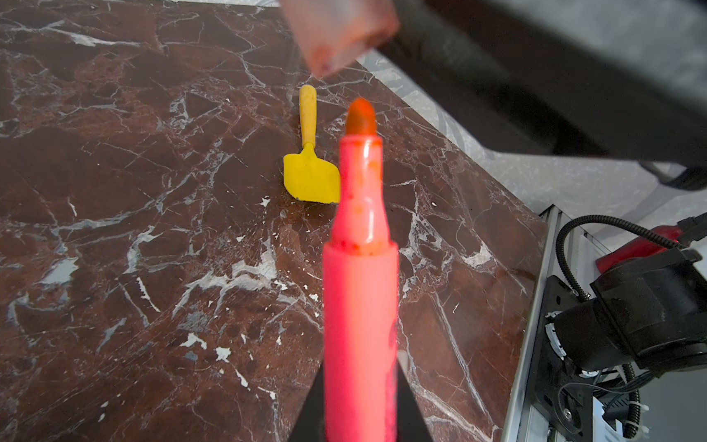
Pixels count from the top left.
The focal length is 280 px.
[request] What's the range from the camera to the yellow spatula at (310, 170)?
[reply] Close to 34.6 centimeters.
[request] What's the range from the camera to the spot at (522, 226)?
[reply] Close to 47.2 centimeters.
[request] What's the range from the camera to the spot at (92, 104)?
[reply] Close to 29.0 centimeters.
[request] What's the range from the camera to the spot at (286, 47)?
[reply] Close to 51.6 centimeters.
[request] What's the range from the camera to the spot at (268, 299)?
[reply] Close to 24.6 centimeters.
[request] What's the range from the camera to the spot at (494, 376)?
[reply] Close to 28.6 centimeters.
